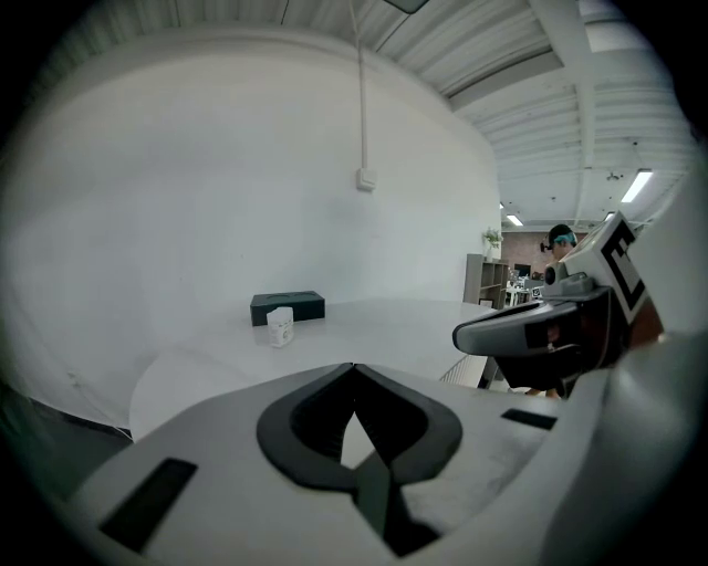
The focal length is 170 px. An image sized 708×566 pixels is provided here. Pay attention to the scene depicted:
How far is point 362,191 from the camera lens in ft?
2.374

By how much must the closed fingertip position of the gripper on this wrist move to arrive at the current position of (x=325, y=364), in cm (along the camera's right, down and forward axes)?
(-6.3, 10.9, 20.6)

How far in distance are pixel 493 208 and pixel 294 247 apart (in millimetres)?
2103

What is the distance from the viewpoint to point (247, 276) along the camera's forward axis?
0.562 meters

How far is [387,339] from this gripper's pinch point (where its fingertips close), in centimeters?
34.2

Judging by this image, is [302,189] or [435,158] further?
[435,158]

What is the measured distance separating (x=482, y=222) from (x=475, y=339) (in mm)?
1791

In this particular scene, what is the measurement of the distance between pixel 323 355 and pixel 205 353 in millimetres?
284

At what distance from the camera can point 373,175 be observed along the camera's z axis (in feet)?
2.265

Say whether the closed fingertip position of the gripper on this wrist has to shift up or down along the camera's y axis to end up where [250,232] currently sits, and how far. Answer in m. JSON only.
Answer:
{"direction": "up", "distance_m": 0.243}

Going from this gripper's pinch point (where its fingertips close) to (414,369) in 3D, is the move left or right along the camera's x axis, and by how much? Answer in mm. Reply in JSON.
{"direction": "right", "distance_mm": 112}

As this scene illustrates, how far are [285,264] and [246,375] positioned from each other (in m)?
0.447

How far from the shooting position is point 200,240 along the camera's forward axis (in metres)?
0.464

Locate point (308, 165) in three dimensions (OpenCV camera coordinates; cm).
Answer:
(-18.7, -49.4, 59.6)

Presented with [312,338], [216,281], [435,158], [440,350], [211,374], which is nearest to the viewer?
[211,374]

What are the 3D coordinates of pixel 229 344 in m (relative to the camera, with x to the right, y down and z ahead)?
(-0.312, 0.153, 0.352)

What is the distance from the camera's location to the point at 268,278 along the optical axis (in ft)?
1.968

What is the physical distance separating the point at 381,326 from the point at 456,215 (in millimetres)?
1109

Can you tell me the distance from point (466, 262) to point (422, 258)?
23.24 inches

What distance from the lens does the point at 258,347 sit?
1.160ft

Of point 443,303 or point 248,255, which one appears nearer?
point 248,255

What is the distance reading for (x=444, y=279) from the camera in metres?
1.103

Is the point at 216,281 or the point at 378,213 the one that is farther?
the point at 378,213

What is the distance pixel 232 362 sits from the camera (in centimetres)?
28.8

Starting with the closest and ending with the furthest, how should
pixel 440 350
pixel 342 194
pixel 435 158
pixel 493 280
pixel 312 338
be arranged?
pixel 440 350 < pixel 312 338 < pixel 342 194 < pixel 435 158 < pixel 493 280

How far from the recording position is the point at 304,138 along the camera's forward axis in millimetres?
565

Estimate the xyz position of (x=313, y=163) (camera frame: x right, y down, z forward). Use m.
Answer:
(-0.167, -0.510, 0.604)
